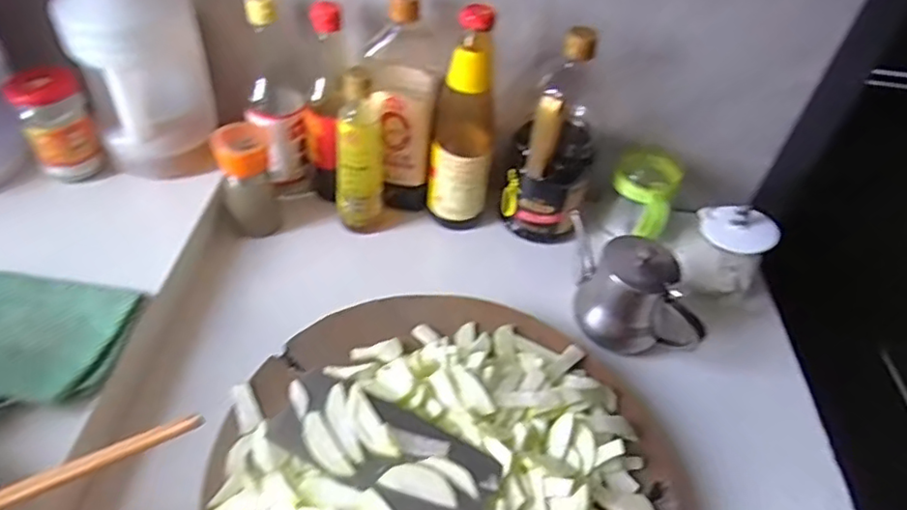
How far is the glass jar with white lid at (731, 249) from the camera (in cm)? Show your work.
Edge pixels: (667, 241), (779, 241)
Physical size ≈ 13.3 cm
Apparent size = 779 − 667 = 112 px
Focal length ≈ 610 px
Distance from the camera = focal length × physical size ÷ apparent size = 610 × 13.3 ÷ 112 = 72.4 cm
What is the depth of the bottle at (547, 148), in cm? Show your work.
Edge pixels: (580, 26), (532, 240)
Physical size ≈ 26.0 cm
Apparent size = √((580 − 532)² + (240 − 26)²) = 219 px
Distance from the camera = focal length × physical size ÷ apparent size = 610 × 26.0 ÷ 219 = 72.4 cm
